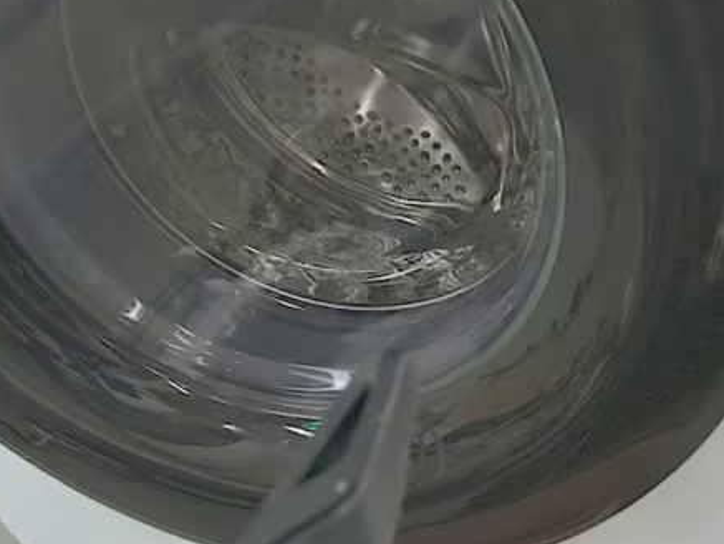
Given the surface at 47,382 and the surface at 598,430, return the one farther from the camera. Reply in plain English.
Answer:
The more distant is the surface at 47,382.
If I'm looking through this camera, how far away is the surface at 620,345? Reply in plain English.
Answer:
Depth: 36.2 cm.
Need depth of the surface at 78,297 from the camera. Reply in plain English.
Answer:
I'd say 49.9 cm.
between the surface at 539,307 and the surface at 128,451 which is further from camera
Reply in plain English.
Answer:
Farther: the surface at 128,451
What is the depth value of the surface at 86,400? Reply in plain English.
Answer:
I'd say 50.6 cm.
